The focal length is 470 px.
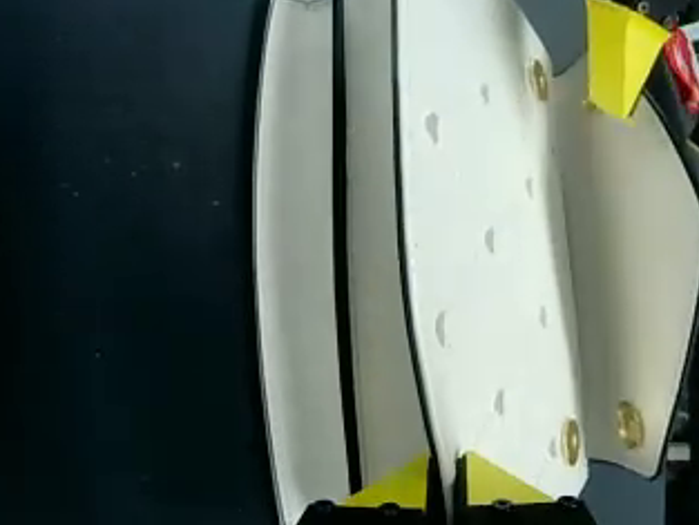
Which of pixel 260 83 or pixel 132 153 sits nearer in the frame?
pixel 132 153

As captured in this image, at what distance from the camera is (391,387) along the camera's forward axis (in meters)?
0.110

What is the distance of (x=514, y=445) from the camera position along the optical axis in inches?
4.80

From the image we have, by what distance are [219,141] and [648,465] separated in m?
0.193

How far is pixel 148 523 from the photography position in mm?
104

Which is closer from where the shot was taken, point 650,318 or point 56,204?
point 56,204

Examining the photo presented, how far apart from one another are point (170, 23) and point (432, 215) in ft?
0.343

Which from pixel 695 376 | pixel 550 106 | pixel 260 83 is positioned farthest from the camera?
pixel 695 376

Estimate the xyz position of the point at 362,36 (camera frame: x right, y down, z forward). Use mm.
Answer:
(1, -62, 119)

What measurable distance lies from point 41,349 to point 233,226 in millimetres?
66

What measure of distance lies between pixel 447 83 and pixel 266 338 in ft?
0.281

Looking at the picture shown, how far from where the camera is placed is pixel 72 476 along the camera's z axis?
0.095 metres

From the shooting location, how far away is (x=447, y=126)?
11.3cm

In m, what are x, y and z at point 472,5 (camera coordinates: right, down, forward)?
(0.035, -0.082, 0.130)

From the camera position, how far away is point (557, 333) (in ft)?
0.496

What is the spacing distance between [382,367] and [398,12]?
0.086 meters

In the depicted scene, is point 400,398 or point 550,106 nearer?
point 400,398

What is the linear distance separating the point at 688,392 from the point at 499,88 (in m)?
0.941

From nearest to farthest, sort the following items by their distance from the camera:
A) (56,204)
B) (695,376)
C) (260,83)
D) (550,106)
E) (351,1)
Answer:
(56,204), (351,1), (260,83), (550,106), (695,376)

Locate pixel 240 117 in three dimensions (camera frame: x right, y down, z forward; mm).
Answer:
(-36, -46, 144)

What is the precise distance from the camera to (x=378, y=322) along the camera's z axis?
0.113 m

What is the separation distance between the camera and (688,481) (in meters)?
0.734

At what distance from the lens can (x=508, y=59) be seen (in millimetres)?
146
